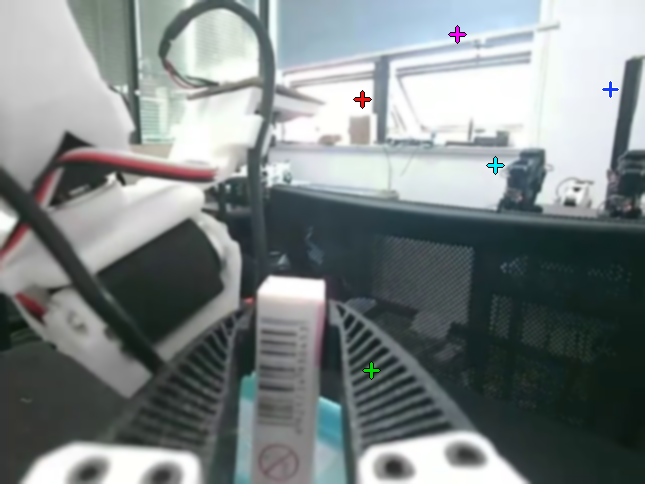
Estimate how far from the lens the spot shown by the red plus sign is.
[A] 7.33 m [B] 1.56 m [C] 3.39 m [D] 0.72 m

C

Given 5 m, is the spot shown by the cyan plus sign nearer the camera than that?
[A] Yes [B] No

A

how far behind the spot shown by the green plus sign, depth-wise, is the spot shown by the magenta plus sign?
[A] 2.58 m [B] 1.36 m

A

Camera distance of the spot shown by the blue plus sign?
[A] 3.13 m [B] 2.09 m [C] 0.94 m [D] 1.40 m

B

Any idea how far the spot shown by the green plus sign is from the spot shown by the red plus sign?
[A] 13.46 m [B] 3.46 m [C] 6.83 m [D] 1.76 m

B

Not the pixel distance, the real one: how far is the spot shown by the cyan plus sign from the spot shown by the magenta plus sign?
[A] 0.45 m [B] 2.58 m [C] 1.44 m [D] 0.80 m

D

